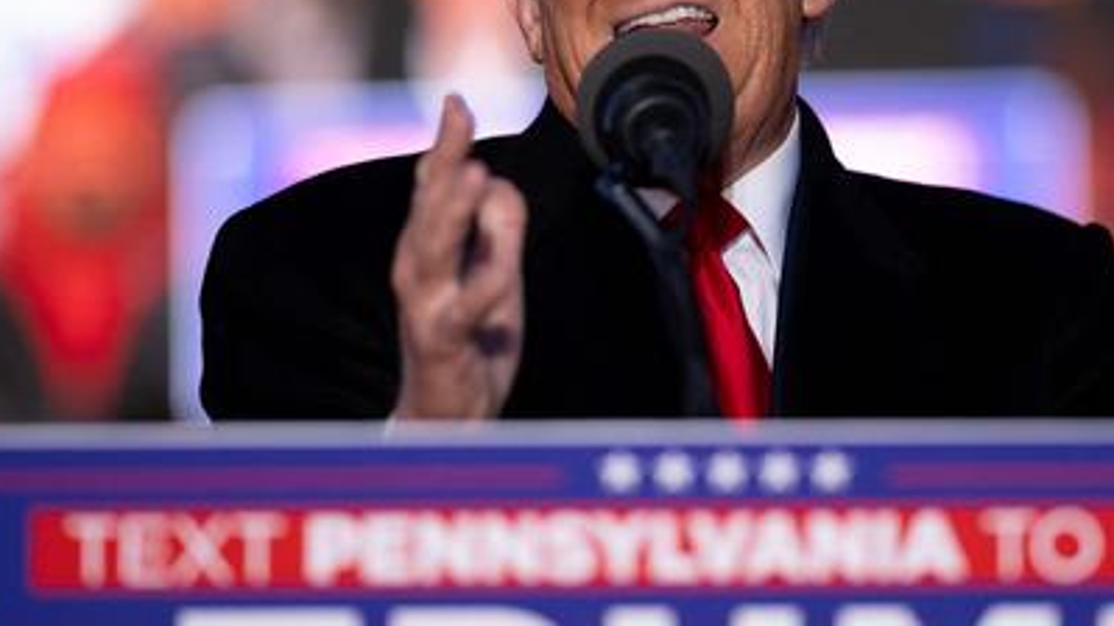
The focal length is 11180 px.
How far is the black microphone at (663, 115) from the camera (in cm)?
507.6
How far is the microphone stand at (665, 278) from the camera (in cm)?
500.6
